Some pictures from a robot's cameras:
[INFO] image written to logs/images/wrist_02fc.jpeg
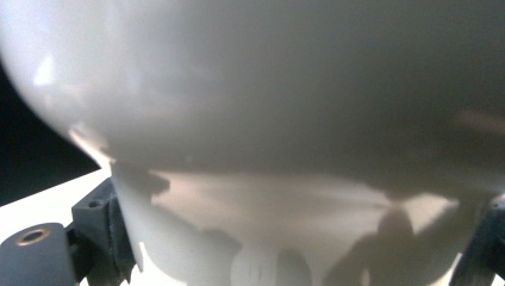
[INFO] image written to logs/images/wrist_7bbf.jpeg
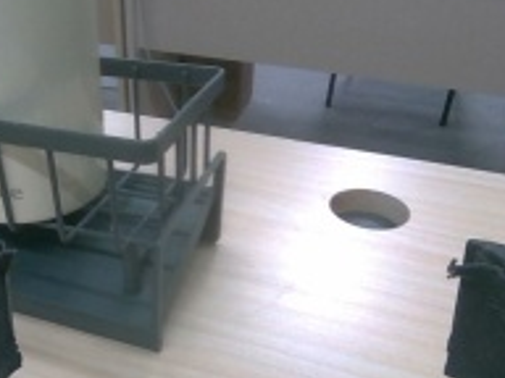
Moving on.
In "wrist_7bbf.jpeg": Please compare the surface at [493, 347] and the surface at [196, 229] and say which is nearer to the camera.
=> surface at [493, 347]
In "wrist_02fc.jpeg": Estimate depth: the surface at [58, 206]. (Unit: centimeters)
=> 32.1
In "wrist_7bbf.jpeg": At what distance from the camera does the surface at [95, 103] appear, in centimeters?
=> 26.1
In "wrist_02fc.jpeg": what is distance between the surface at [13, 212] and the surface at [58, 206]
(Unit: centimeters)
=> 4.8
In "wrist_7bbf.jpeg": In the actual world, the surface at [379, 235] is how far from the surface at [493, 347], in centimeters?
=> 26.7
